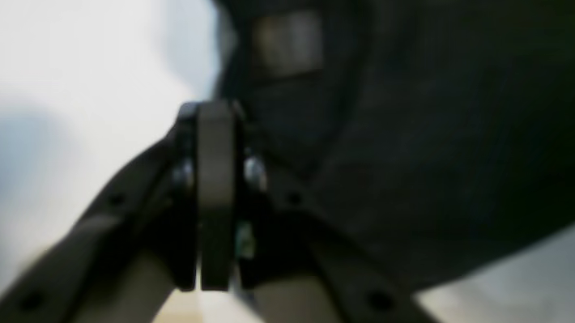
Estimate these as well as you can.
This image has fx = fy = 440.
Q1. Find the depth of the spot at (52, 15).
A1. ~13.5 cm.

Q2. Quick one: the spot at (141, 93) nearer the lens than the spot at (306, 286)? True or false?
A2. False.

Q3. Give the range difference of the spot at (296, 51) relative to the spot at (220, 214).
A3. ~5.8 cm.

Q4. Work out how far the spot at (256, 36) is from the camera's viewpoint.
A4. ~14.7 cm.

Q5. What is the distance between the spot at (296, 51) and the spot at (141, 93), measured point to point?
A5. ~5.4 cm.

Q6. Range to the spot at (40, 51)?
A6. ~13.6 cm.

